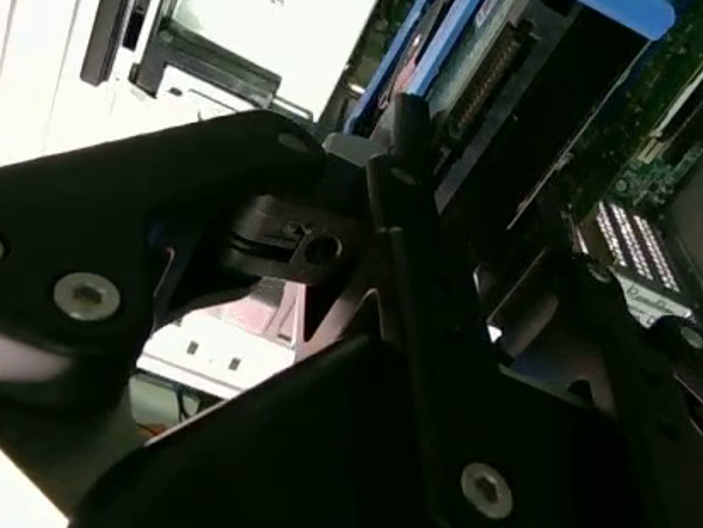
Which one is more in the foreground, the point at (17, 481) or the point at (550, 60)?

point at (17, 481)

How far from the camera would you say the point at (77, 2) is in cm? Number only.

44.7

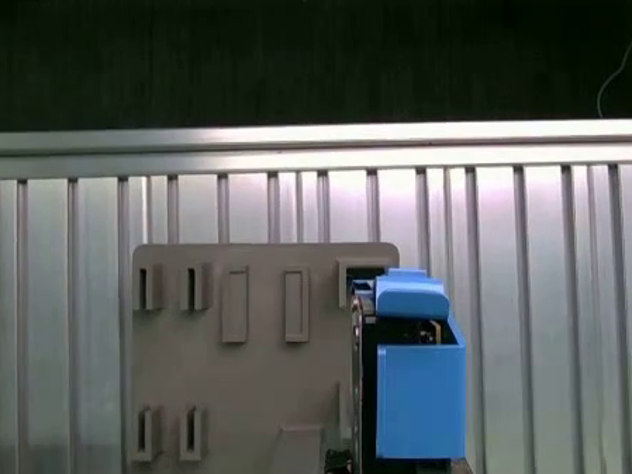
Which one is more in the foreground, the point at (51, 449) or the point at (217, 54)?

point at (51, 449)

How far from the camera would you say the point at (403, 101) is in cm? Number only.

124.4

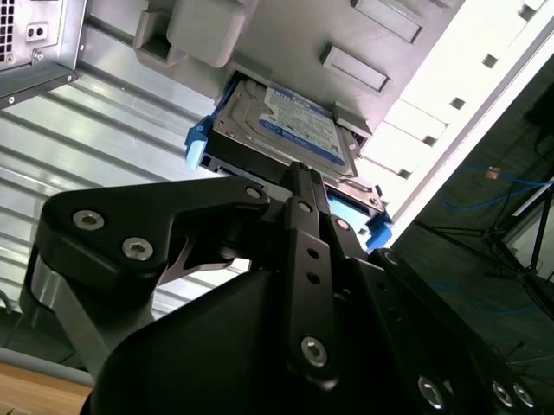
Which one is more in the foreground, the point at (538, 342) or the point at (84, 183)?

point at (84, 183)

How far from the camera would you say the point at (318, 373) is in cm? Number only.

6.1

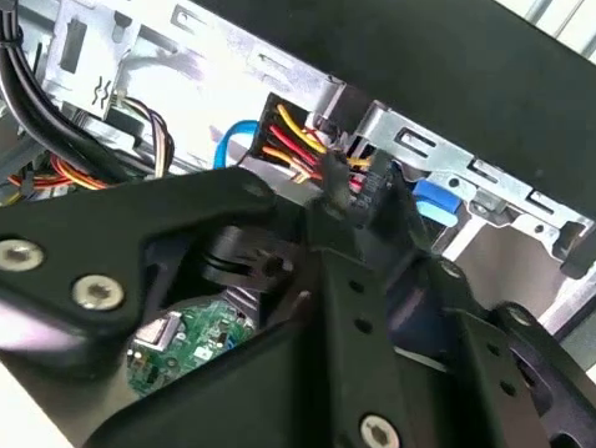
Which one is more in the foreground, the point at (162, 283) or the point at (79, 40)?

point at (162, 283)

How far from the camera would you say the point at (44, 196) is in cm? Number only.

33.0

